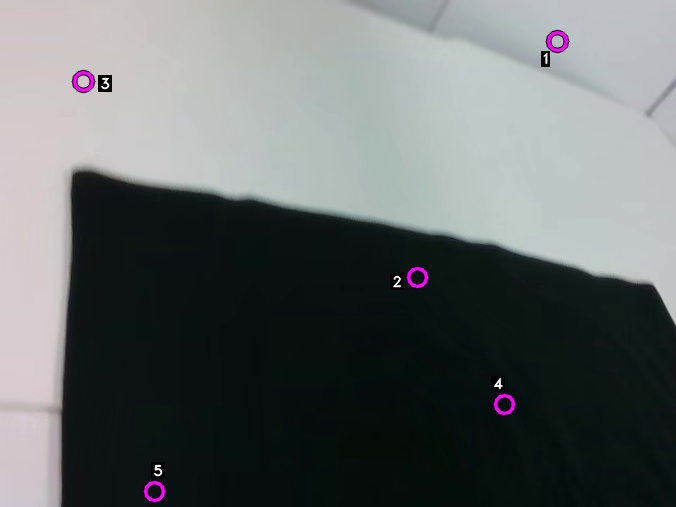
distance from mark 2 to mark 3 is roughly 27.3 cm
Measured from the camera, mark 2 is 46.4 cm away.
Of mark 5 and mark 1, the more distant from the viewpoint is mark 1.
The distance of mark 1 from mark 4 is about 65.1 cm.
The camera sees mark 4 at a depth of 41.7 cm.
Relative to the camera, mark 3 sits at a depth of 45.5 cm.
